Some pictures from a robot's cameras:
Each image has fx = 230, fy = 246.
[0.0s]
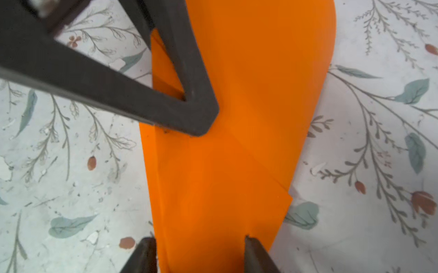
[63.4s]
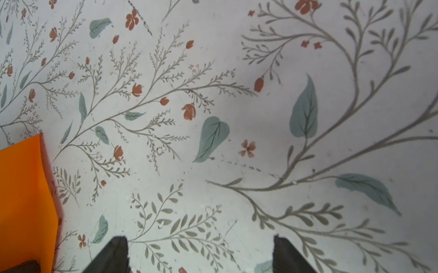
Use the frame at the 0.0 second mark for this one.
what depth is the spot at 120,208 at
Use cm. 12.8
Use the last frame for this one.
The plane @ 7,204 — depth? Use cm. 21.8
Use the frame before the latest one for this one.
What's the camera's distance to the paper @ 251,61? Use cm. 11.9
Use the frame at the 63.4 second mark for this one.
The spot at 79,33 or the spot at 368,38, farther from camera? spot at 79,33
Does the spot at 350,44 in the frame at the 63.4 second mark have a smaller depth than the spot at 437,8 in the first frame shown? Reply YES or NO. YES
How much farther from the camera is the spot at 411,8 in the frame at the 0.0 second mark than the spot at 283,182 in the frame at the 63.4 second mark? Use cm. 4.6
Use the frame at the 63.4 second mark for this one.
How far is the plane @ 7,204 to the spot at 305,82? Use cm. 28.8
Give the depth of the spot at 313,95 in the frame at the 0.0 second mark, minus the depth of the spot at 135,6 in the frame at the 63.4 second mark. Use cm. -4.5
